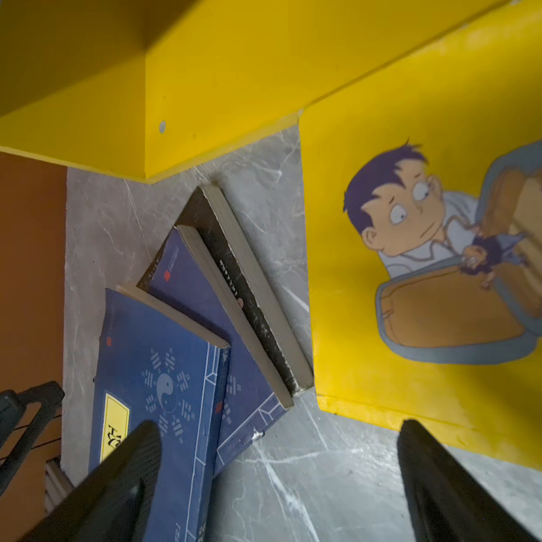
**Question:** If you ran np.flipud on the photo, which side would the navy book seen at x=162, y=359 appear on, right or left?
**Answer:** left

**Question:** To make the yellow book seen at x=513, y=170's bounding box enclose the navy book seen at x=162, y=359 as well, do you extend it on the left or right side?
**Answer:** left

**Question:** If they were exactly equal in size, which would fill more of the frame: the yellow book seen at x=513, y=170 or the navy book seen at x=162, y=359?
**Answer:** the yellow book

**Question:** With scissors working down from the picture's top, which of the navy book seen at x=162, y=359 or the yellow book seen at x=513, y=170 do they reach first?
**Answer:** the yellow book

